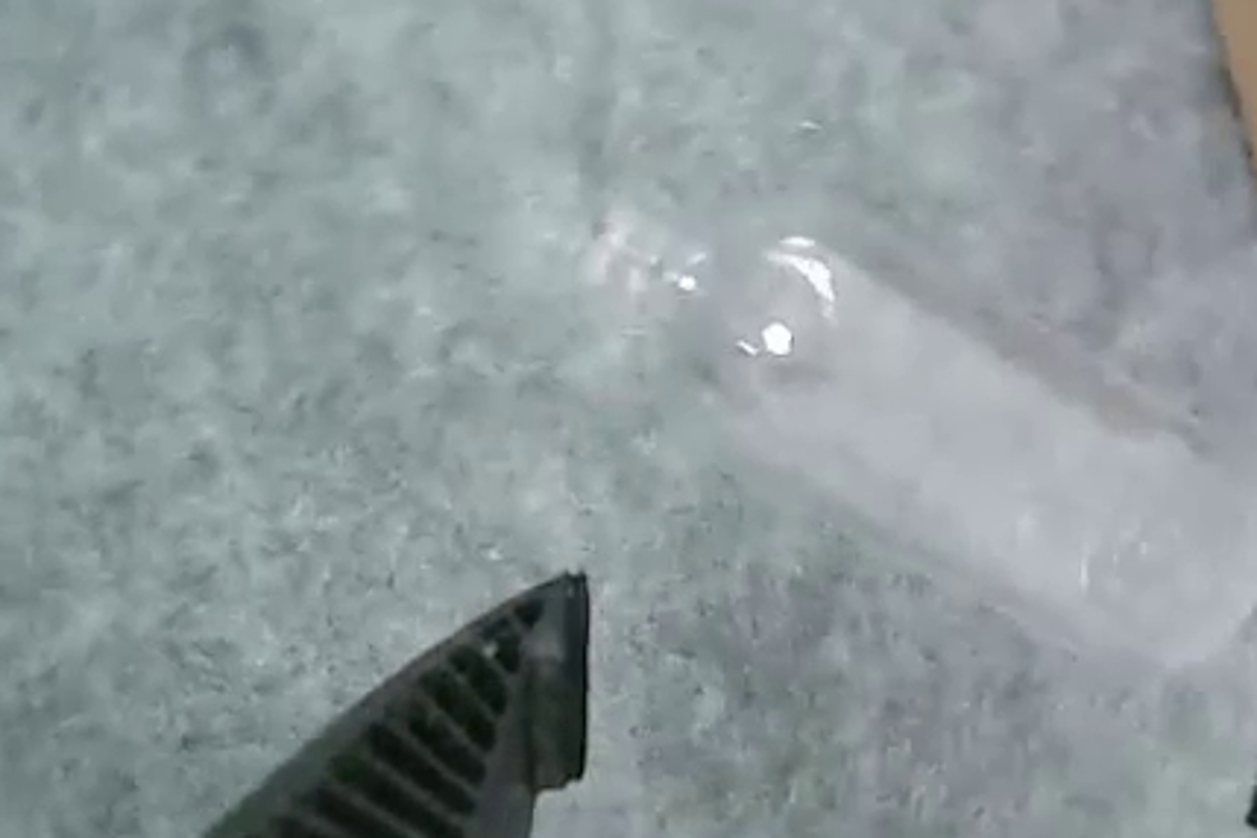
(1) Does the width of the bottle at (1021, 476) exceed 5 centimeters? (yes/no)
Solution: No.
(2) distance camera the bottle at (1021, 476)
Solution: 9.0 inches.
